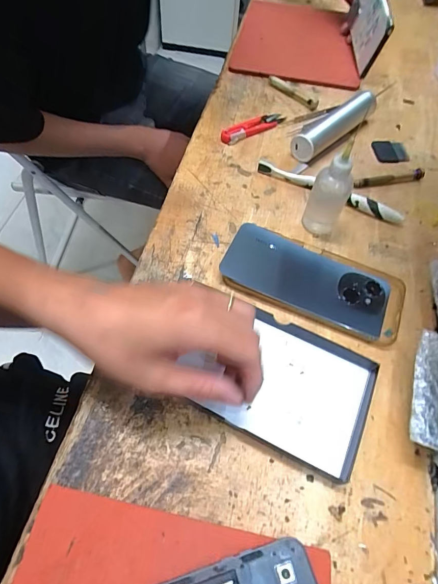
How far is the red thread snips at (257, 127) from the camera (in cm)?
48.6
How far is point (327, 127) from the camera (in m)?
0.458
